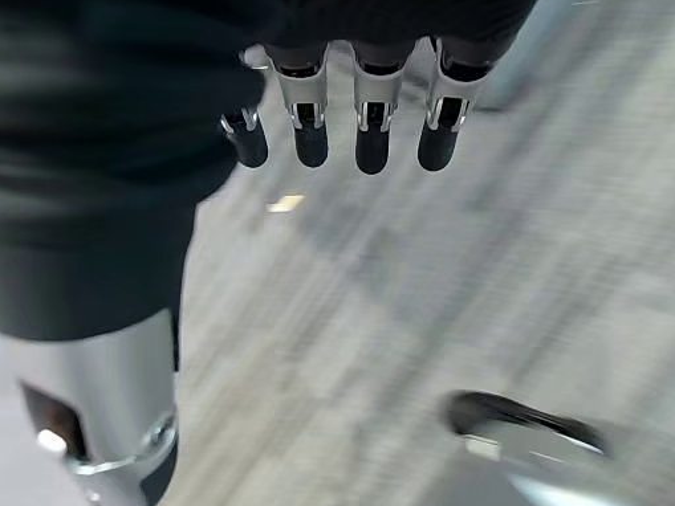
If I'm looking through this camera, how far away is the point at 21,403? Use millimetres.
Approx. 973 millimetres
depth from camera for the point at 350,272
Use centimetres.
Approx. 73.0 centimetres
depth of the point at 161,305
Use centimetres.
Approx. 6.5 centimetres
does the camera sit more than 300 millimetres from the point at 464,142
Yes
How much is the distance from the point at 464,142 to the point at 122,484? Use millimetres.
Approx. 658 millimetres
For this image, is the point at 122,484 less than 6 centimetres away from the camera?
No
